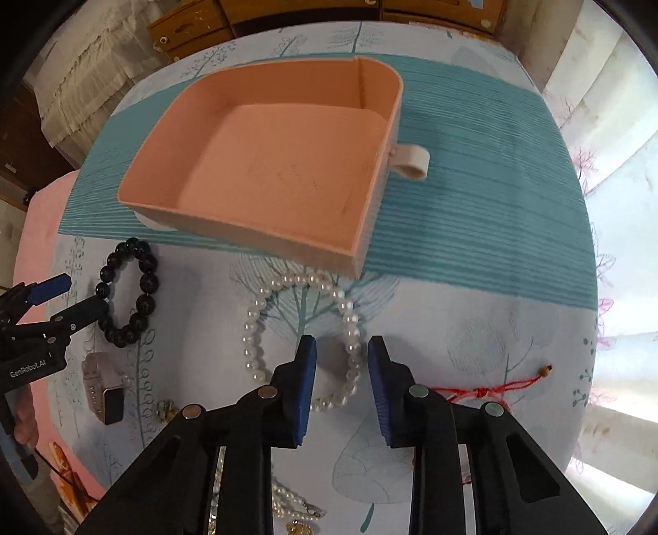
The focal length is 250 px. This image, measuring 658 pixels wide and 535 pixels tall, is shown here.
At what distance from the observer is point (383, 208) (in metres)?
0.176

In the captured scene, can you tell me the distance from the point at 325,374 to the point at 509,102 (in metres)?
0.342

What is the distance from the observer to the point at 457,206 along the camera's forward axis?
0.557 ft

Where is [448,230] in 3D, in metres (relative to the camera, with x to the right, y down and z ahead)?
(0.078, -0.038, 0.167)

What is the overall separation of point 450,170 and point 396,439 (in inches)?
7.55

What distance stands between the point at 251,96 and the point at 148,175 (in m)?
0.129

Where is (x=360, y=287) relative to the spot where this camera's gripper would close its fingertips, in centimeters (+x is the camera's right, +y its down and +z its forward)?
(1.2, -3.3, 3.8)

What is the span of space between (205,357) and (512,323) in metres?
0.231

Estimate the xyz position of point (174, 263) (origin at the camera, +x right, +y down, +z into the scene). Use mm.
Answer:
(-149, -17, 191)

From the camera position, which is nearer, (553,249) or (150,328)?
(553,249)

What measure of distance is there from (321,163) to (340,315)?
0.388 ft

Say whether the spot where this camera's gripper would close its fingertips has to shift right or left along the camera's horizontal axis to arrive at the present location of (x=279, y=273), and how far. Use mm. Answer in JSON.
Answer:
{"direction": "left", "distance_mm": 44}

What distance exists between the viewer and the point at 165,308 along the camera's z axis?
184 mm

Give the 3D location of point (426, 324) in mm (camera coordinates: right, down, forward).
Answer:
(56, 27, 157)

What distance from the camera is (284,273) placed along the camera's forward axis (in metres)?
0.176

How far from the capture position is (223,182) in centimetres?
19.3

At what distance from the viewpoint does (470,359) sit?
14.8 cm

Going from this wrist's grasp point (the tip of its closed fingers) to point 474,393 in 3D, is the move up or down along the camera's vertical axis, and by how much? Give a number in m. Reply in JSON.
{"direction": "down", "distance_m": 0.038}

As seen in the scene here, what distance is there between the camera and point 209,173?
0.197m

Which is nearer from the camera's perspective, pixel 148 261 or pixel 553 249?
pixel 553 249

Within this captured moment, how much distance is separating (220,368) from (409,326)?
0.141 metres

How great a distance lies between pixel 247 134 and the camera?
20.1 cm

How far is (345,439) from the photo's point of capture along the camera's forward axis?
5.81 inches

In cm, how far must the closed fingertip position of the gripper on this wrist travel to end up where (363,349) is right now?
3.3

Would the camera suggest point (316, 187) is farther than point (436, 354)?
Yes
